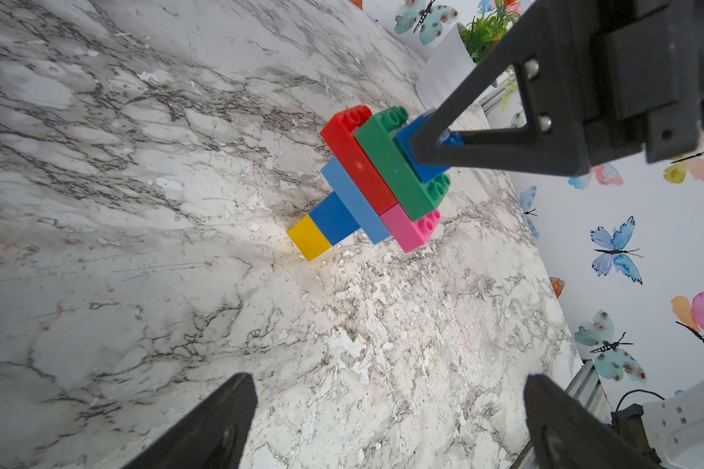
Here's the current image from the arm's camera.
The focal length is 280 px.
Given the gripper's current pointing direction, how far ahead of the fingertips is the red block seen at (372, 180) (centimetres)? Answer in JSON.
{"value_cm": 10.5}
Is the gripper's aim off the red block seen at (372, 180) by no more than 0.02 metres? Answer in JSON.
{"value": false}
